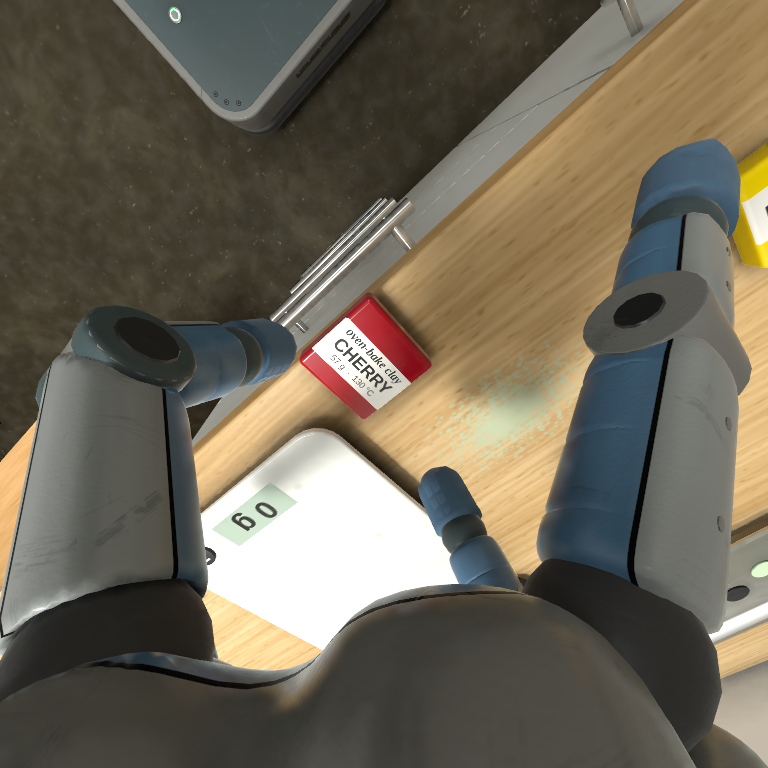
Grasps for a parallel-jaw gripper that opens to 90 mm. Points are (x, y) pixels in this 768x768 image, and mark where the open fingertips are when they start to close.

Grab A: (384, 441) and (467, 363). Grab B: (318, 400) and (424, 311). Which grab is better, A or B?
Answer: B

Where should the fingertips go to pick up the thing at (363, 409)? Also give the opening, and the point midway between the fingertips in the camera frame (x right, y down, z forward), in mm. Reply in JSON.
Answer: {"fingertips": [[319, 394], [417, 312]], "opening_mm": 77, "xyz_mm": [-11, -17, 216]}

